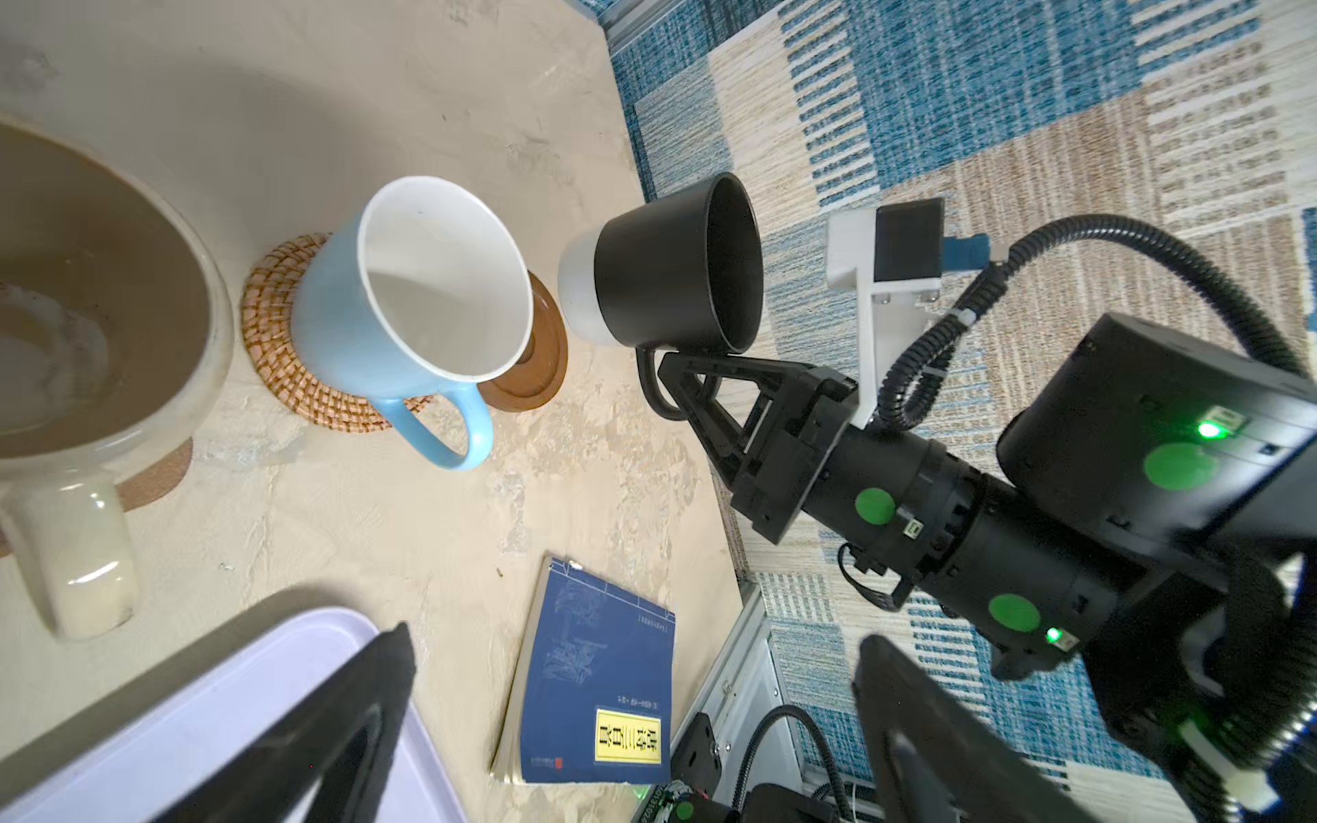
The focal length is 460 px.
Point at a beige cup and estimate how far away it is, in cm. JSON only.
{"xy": [89, 284], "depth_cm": 16.4}
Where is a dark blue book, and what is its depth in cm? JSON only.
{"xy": [587, 724], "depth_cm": 33.9}
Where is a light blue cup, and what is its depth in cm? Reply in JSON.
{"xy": [395, 347], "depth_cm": 17.5}
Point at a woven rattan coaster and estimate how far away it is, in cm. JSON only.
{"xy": [322, 404], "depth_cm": 24.5}
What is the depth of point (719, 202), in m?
0.27
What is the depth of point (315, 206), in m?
0.26
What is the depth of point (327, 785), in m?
0.07
